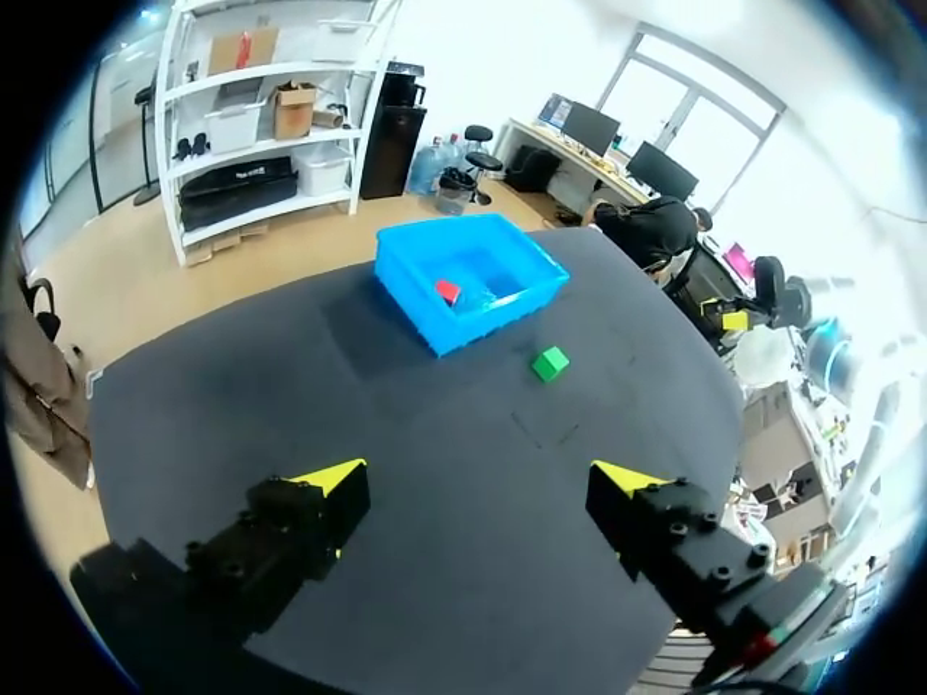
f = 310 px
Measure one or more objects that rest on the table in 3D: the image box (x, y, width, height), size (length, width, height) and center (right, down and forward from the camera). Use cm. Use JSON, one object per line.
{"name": "green cube", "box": [532, 346, 37, 36], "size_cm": [3.1, 3.1, 2.9], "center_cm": [10.8, 2.2, 37.6]}

